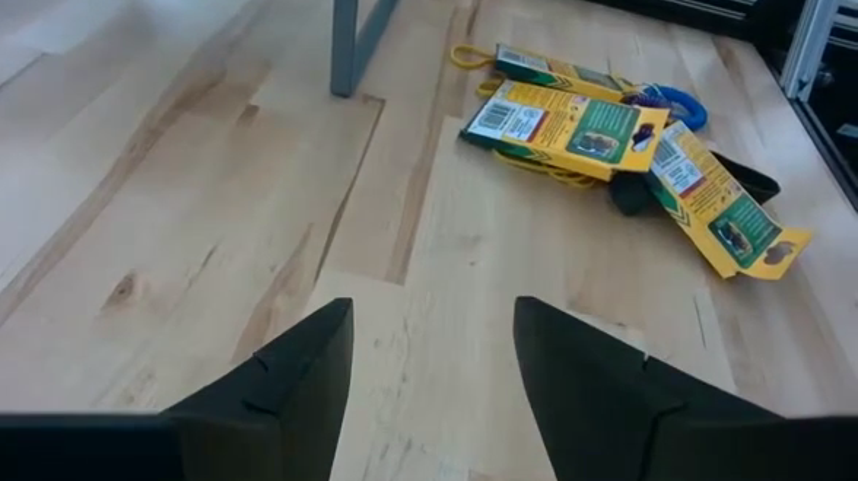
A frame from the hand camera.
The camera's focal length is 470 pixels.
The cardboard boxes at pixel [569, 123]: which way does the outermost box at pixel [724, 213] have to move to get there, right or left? left
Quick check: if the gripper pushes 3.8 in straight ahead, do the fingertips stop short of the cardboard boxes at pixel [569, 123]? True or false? true
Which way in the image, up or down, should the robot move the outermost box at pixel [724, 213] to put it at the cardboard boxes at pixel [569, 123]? up
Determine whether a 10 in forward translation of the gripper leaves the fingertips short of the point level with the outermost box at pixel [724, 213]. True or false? false
